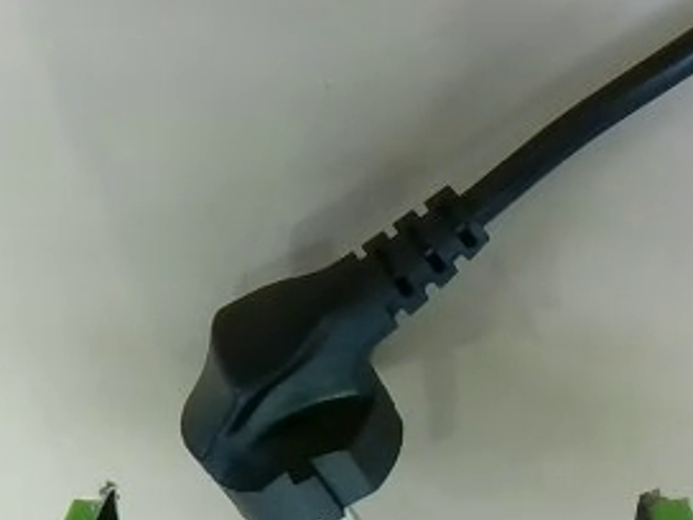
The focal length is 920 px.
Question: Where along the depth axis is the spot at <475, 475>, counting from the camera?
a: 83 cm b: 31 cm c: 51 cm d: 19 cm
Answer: d: 19 cm

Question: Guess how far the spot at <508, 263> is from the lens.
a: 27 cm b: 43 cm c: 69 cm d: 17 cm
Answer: d: 17 cm

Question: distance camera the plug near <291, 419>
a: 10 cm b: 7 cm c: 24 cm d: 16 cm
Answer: d: 16 cm

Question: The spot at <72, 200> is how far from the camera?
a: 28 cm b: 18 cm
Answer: b: 18 cm

